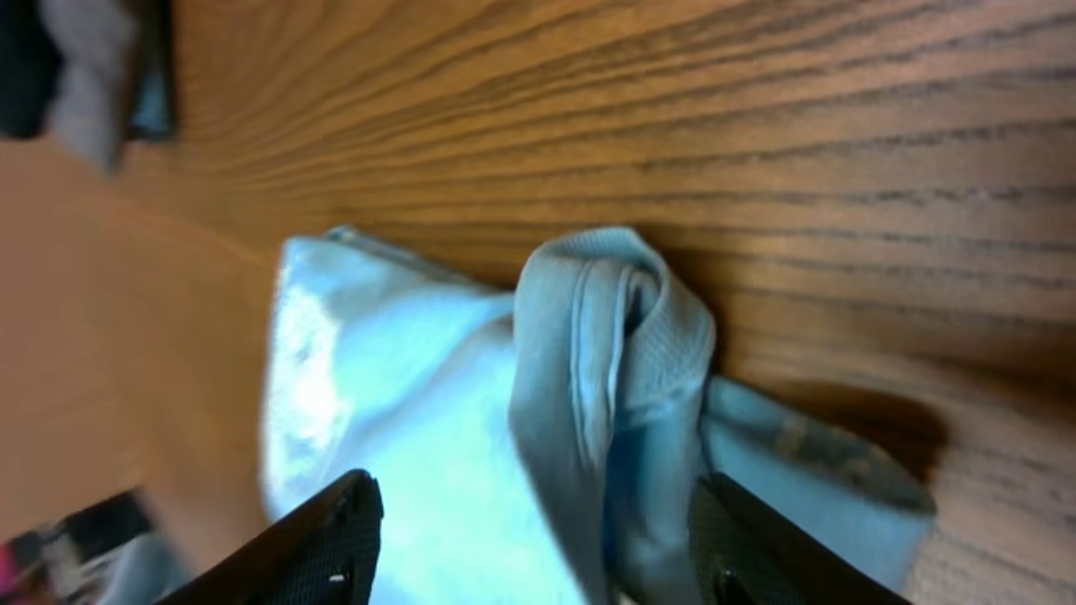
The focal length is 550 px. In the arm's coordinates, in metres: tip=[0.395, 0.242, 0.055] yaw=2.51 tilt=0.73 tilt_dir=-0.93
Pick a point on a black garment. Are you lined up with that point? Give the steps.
Black garment: at (31, 61)
Going straight down, the gripper lands at: (619, 442)
Offset right in the image ≈ -0.392 m
Offset up in the image ≈ 0.119 m
Image right, in the arm's axes = (cos(yaw), sin(yaw)) = (cos(2.51), sin(2.51)) = (-0.807, 0.590)
Image up, in the arm's axes = (-sin(yaw), cos(yaw)) = (-0.590, -0.807)
Move = offset right × image right + offset up × image up = -0.392 × (-0.807, 0.590) + 0.119 × (-0.590, -0.807) = (0.246, -0.327) m
New position = tip + move = (0.395, 0.242) + (0.246, -0.327) = (0.641, -0.085) m
Length of the move = √(0.246² + (-0.327)²) = 0.409 m
Lined up (within 0.02 m)? 0.409 ≥ 0.02, so no
